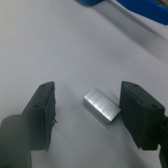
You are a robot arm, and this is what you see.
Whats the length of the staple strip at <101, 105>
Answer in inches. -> 1.0 in
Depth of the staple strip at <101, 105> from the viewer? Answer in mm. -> 108 mm
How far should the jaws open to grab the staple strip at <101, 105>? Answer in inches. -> 0.6 in
